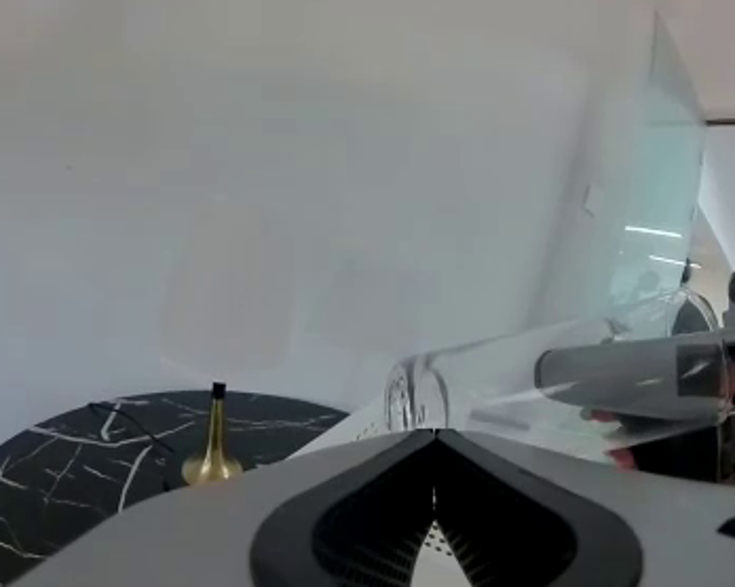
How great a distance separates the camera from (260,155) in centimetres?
56.9

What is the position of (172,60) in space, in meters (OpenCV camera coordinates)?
(-0.373, -0.408, 0.468)

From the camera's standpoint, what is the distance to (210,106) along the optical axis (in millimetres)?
516

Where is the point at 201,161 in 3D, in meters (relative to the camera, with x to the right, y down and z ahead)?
(-0.308, -0.233, 0.539)

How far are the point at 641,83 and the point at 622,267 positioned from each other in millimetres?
715

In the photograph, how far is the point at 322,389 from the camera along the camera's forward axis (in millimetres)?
730

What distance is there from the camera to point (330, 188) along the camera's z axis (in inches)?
24.70

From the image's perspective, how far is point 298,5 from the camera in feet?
1.64

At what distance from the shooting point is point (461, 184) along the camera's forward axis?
2.363 feet

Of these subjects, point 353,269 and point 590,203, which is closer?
point 353,269

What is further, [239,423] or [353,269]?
[353,269]

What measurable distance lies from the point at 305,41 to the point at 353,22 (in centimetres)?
11.5

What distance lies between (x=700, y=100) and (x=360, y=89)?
1841mm

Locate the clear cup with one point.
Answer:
(541, 362)

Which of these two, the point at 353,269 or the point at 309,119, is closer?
the point at 309,119

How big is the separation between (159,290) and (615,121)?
1407 millimetres

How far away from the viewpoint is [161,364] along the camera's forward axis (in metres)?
0.60

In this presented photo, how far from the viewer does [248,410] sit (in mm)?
618
